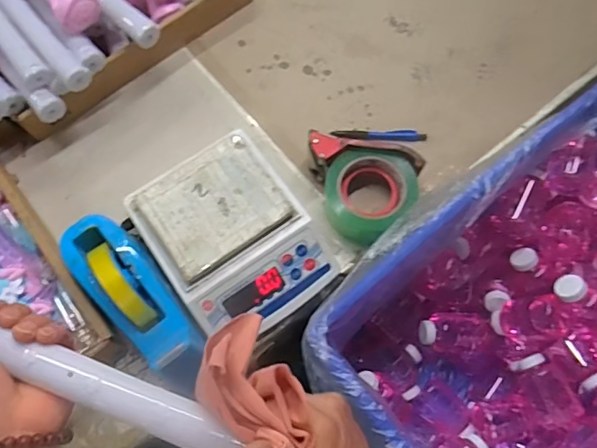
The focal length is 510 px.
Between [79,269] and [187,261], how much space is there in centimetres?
11.2

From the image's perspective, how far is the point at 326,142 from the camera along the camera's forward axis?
0.623 m

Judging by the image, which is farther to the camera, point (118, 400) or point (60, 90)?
point (60, 90)

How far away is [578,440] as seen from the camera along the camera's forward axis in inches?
23.88

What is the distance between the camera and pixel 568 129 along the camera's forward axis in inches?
24.59

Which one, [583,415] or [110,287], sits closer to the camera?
[110,287]

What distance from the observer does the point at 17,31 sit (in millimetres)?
621

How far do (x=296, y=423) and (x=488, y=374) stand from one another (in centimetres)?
55.0

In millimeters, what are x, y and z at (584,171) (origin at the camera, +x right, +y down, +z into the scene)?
(360, -67, 636)

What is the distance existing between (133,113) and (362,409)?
19.87 inches

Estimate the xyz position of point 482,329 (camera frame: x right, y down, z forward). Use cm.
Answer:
(25.4, 14.5, 69.7)

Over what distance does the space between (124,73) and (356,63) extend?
1.096 ft

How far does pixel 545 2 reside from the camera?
79.1cm

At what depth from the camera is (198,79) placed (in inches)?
28.66

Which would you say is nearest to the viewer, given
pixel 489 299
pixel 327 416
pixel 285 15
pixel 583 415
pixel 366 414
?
pixel 327 416

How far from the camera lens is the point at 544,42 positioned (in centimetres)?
76.3

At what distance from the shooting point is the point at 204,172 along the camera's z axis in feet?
1.956

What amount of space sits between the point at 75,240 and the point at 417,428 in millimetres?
486

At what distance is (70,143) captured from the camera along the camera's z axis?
2.340 ft

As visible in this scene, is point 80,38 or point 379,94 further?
point 379,94

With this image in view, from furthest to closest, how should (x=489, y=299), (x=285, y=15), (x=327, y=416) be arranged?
(x=285, y=15)
(x=489, y=299)
(x=327, y=416)

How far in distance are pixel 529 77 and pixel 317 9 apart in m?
0.333

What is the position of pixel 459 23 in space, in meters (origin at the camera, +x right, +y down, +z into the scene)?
(0.246, -0.307, 0.775)
